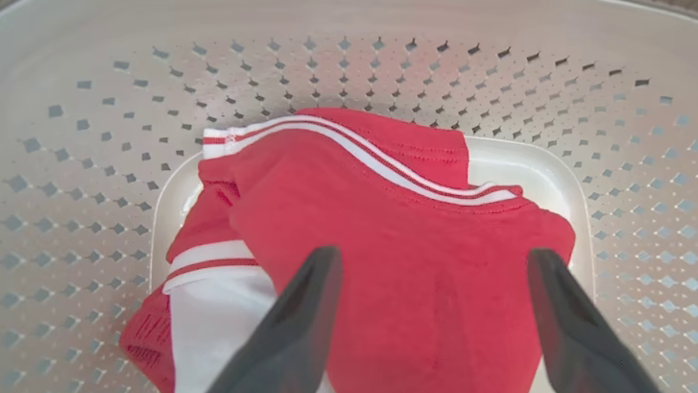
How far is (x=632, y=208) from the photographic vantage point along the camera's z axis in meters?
0.179

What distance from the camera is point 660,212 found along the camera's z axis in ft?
0.539

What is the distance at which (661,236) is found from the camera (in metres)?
0.165

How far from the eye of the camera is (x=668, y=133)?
0.155 metres

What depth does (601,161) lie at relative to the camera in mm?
190

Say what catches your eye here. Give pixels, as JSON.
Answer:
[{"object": "clothes", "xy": [396, 203]}]

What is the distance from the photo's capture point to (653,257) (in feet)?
0.555
